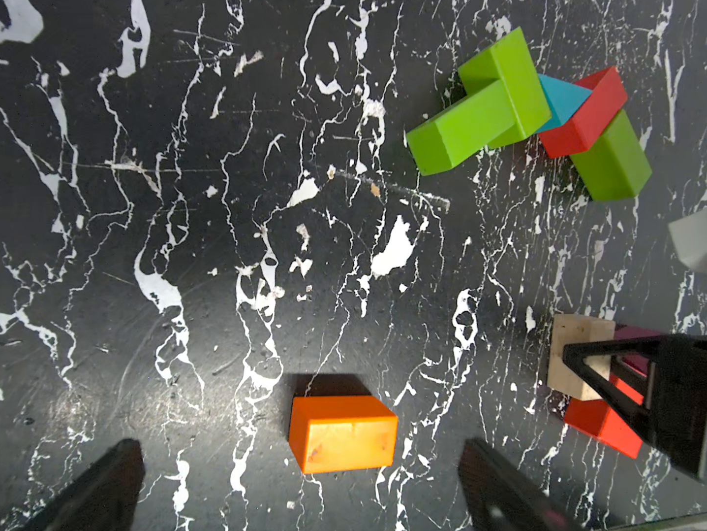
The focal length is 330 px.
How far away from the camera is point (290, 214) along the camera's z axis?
0.196 m

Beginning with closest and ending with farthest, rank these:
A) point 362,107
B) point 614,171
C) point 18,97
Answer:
point 18,97 → point 362,107 → point 614,171

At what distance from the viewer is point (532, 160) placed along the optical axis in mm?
286

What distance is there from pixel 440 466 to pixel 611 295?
0.722ft

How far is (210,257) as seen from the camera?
0.576ft

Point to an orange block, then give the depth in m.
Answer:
[341,435], 0.186 m

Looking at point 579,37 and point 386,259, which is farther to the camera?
point 579,37

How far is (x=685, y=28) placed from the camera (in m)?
0.369

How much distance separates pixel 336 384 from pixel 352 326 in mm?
37

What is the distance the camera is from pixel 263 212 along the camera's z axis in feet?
0.618

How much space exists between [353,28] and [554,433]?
1.129ft

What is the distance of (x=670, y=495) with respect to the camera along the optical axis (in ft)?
1.361

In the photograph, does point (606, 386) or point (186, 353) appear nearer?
point (186, 353)

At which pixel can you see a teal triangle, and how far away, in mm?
[563, 103], 253 mm

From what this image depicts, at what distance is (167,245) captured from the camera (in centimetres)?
16.5

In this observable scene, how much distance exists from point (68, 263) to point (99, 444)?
0.090m

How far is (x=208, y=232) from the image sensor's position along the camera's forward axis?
17.4cm

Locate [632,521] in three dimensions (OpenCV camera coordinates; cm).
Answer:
(28.1, 24.7, 38.5)

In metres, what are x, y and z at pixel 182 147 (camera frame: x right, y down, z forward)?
(-0.092, -0.059, 0.166)
